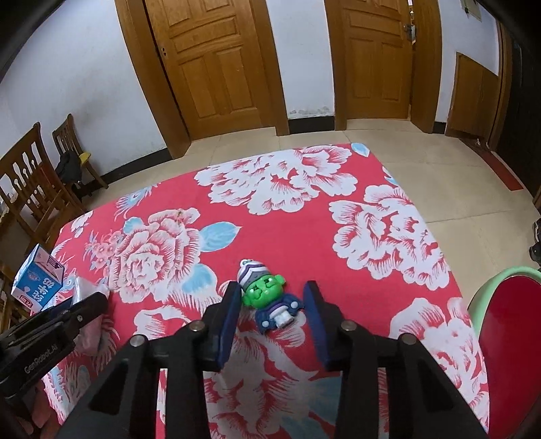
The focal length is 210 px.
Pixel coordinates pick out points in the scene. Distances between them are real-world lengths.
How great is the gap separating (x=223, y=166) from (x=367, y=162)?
0.17 metres

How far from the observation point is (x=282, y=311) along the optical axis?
0.384ft

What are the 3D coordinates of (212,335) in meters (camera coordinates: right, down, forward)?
(-0.023, 0.040, 0.072)

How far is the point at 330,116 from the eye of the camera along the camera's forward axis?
1.32 metres

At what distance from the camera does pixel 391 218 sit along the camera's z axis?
0.15 meters

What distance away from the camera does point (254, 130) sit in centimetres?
158.3

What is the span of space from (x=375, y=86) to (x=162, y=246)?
1.95 meters

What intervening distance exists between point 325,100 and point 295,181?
1.41 meters

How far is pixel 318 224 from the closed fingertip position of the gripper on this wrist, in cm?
6.7

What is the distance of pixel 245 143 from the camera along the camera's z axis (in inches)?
57.60

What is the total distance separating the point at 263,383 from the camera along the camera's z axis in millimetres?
97

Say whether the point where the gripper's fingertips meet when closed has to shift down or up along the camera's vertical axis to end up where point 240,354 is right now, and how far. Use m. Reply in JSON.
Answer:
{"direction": "down", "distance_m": 0.036}

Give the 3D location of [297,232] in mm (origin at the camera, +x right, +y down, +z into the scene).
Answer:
(20, -2, 162)

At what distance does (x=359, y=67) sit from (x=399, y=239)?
5.818 feet

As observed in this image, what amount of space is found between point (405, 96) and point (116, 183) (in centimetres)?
291.6

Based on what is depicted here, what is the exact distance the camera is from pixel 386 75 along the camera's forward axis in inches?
45.96

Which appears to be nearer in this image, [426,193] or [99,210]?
[99,210]

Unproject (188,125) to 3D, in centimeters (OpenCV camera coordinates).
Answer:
(-74.1, -98.0, 157.3)

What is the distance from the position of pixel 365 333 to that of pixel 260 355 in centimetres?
6.7

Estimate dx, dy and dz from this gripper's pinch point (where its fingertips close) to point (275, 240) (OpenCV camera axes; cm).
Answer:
(0.2, -3.2, 3.1)

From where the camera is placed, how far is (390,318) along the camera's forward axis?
0.11 m

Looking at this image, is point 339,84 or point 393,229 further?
point 339,84

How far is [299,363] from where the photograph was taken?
0.10m

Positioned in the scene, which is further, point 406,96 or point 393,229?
point 406,96

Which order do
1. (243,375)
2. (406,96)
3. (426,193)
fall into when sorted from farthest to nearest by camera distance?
1. (406,96)
2. (426,193)
3. (243,375)

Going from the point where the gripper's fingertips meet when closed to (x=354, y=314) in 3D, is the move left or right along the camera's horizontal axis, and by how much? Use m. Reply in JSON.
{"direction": "right", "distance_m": 0.050}

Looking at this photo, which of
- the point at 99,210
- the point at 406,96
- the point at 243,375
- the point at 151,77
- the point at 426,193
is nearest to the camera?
the point at 243,375
